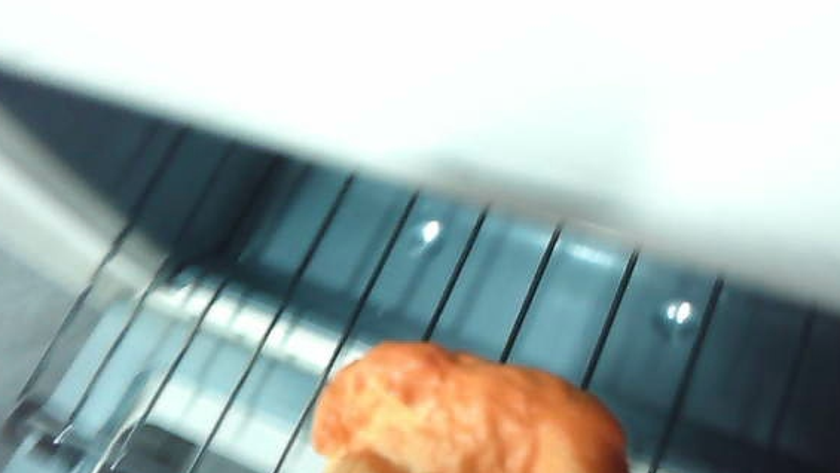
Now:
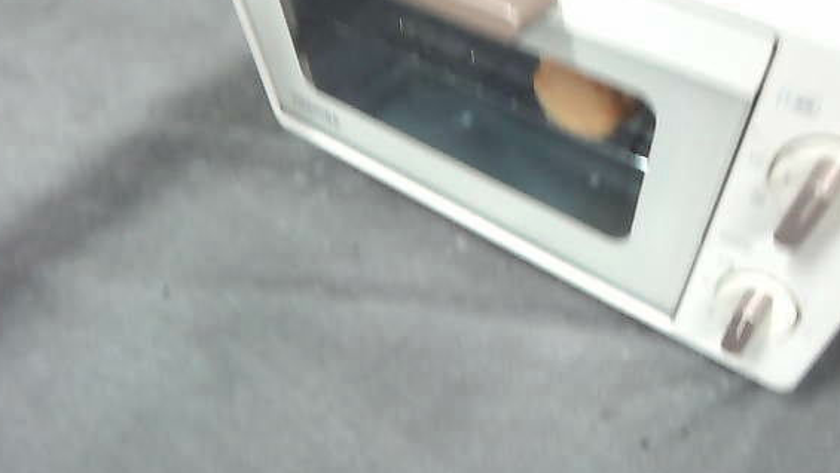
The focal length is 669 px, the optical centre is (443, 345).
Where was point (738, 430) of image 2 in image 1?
out of view
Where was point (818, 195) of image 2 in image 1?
out of view
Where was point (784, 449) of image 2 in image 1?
out of view
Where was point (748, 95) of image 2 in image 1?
out of view
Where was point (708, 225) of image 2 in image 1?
out of view
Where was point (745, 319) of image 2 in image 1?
out of view
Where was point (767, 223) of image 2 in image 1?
out of view
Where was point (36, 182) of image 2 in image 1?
out of view
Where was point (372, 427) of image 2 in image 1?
out of view
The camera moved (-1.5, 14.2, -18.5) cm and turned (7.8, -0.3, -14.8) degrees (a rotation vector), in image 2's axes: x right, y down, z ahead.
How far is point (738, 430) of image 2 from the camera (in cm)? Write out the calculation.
Same point in image 1: out of view, so can't triangulate
Depth by eye ≈ 35.5 cm
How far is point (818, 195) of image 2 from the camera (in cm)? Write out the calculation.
Same point in image 1: out of view, so can't triangulate
Depth by eye ≈ 22.2 cm
